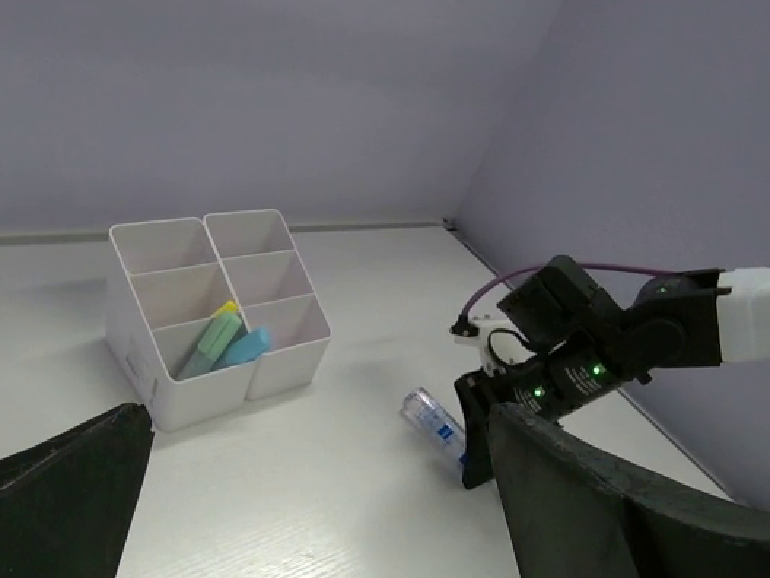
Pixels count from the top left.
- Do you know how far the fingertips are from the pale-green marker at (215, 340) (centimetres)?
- Roughly 39.4 cm.
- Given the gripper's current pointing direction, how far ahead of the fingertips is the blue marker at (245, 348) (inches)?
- The blue marker at (245, 348) is 10.0 in ahead.
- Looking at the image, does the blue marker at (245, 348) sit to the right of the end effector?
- No
